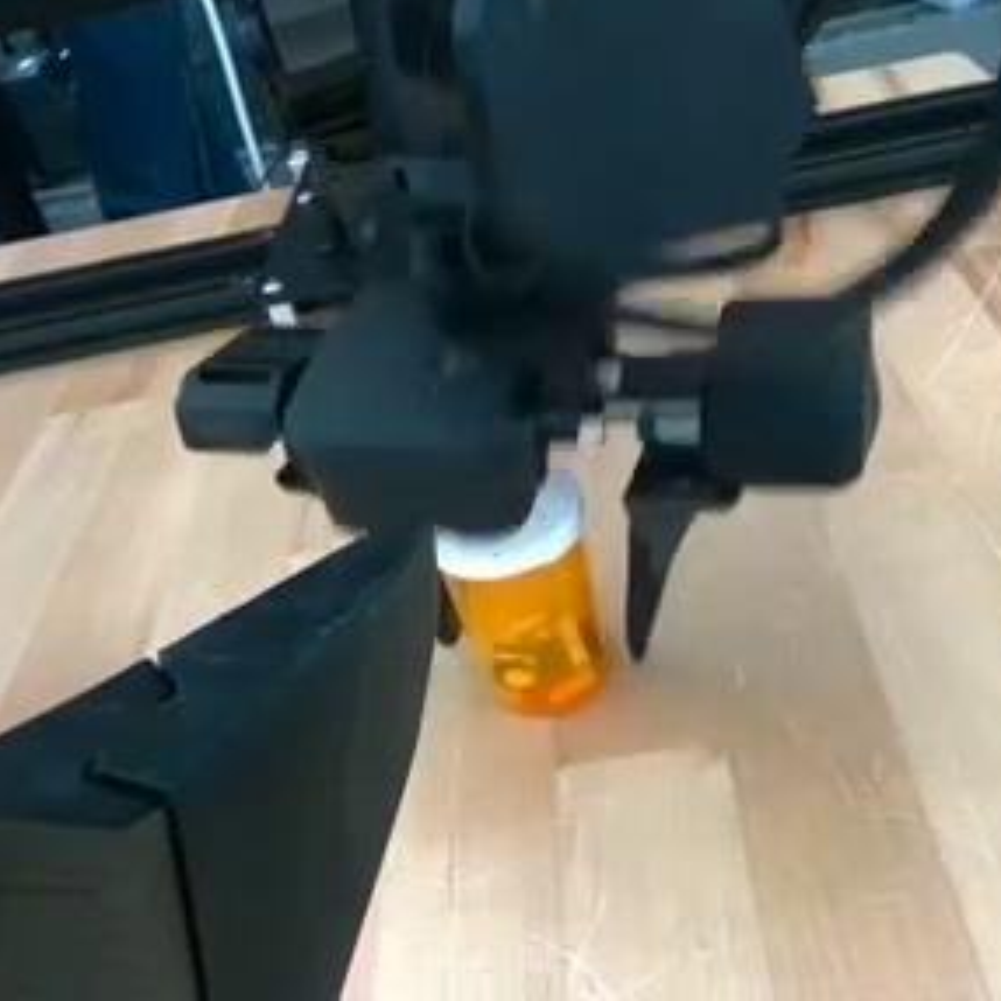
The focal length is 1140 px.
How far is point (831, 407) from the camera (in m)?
0.273
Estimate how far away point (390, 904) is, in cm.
28.8
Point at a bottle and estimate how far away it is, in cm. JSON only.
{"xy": [516, 575], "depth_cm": 29.7}
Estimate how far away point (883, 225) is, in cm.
53.7
